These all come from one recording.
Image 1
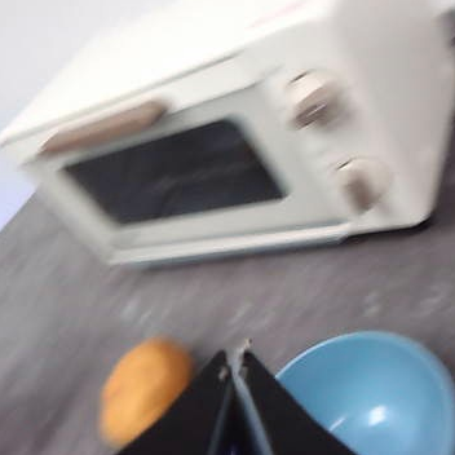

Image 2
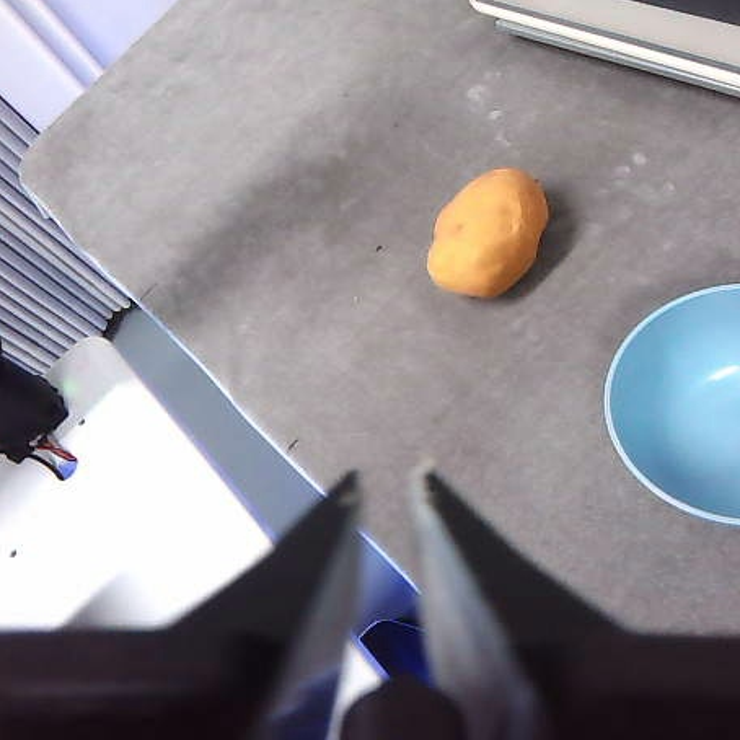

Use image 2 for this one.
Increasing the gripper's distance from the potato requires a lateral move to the left.
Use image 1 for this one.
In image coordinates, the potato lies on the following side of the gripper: left.
